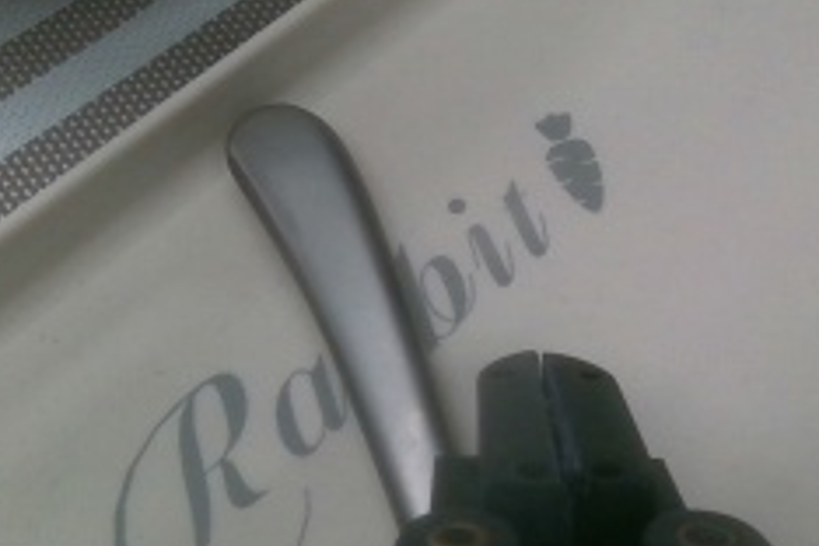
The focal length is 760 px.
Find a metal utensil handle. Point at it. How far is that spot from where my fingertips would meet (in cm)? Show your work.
Where the fingertips would meet: pixel (530, 421), depth ~ 11.4 cm
Metal utensil handle: pixel (337, 267), depth ~ 11.9 cm
Forward = object depth - fingertip depth = 11.9 - 11.4 = 0.5 cm
Right of the fingertips ~ -3.0 cm
Down from the fingertips ~ -2.4 cm
Distance = sqrt(forward**2 + right**2 + down**2) = sqrt(0.5**2 + (-3.0)**2 + (-2.4)**2) = 3.9 cm
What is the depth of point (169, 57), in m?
0.141
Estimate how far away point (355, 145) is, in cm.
13.1
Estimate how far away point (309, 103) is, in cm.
13.3
